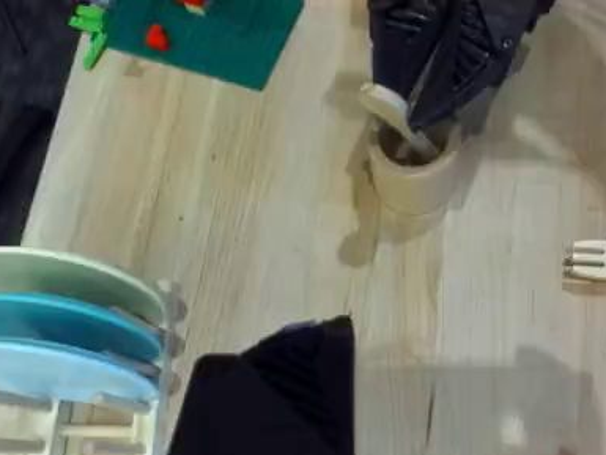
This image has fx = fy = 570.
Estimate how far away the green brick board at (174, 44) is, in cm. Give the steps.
Actual span ≈ 14.7 cm
Edges: (109, 44), (284, 44)
Apparent span = 284 − 109 = 175 px
Depth = focal length × actual span ÷ apparent span = 570 × 14.7 ÷ 175 = 47.9 cm
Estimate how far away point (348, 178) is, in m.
0.417
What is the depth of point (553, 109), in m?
0.415
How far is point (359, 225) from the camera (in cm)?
40.6
